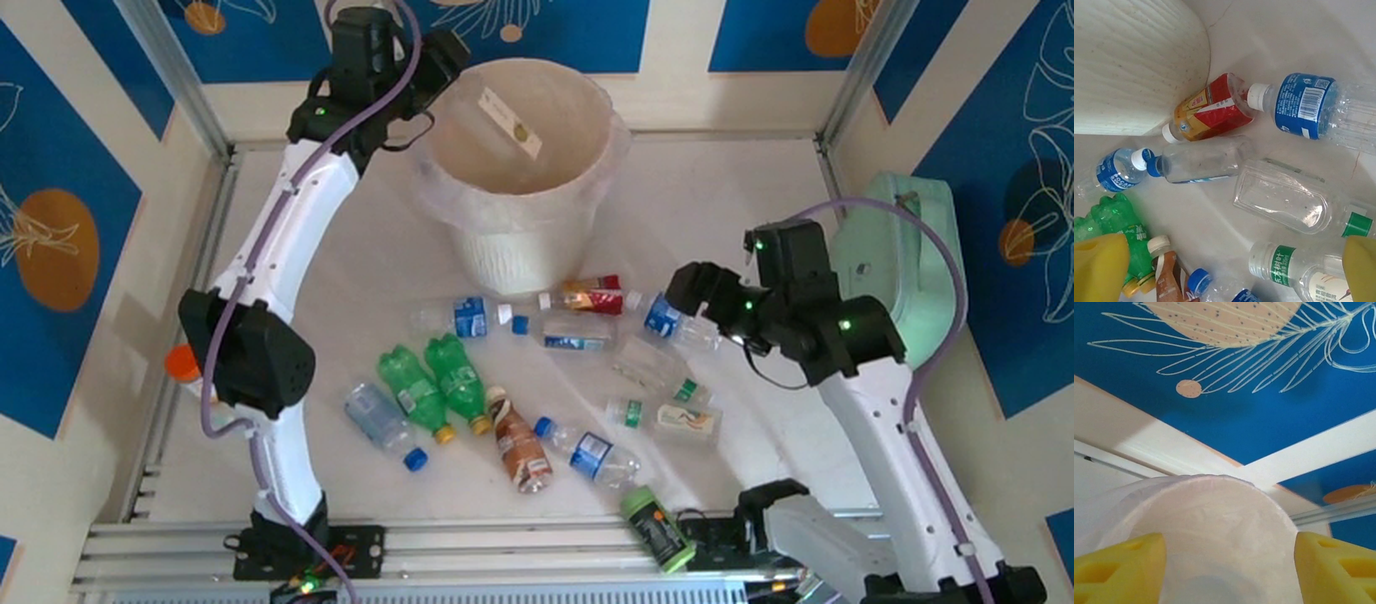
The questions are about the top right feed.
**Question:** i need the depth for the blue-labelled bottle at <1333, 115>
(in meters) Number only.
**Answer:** 0.235

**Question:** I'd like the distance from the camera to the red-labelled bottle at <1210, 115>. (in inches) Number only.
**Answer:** 12.1

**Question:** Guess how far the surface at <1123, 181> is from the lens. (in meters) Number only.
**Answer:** 0.398

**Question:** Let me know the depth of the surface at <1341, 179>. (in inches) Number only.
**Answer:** 11.1

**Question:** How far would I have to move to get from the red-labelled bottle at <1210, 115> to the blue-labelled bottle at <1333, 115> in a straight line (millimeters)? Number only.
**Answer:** 136

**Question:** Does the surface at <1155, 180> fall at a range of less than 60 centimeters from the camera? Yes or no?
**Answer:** yes

